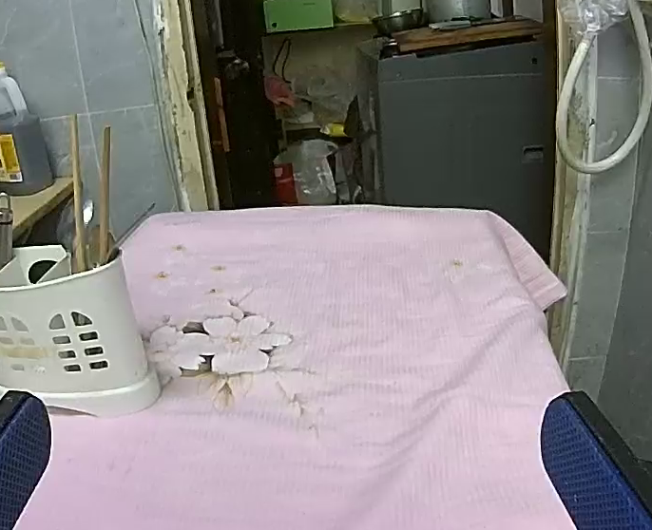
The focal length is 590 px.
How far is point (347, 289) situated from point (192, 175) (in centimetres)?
56.8

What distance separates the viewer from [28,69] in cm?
96.8

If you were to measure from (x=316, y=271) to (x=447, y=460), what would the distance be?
309 mm

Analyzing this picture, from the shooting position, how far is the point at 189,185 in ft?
3.528

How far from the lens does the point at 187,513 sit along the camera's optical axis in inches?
14.04

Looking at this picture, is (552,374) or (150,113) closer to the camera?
(552,374)

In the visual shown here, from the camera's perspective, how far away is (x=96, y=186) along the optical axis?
1.072 m

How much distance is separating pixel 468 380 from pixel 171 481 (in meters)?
0.240

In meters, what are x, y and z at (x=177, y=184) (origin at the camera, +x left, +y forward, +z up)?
(0.278, 1.064, 0.149)

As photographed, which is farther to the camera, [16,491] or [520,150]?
[520,150]

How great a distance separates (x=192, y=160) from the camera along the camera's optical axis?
1.056m

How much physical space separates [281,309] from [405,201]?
2.969ft

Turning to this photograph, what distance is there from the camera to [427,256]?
65.4 centimetres

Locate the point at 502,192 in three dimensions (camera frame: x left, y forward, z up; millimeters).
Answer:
(-447, 1424, 179)

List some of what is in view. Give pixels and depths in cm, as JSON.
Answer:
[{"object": "holder", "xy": [54, 331], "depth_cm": 41.3}, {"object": "cloth", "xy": [335, 493], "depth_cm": 36.7}]

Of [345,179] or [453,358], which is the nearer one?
[453,358]

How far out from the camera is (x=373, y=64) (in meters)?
1.354

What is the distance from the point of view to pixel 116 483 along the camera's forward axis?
1.245 feet
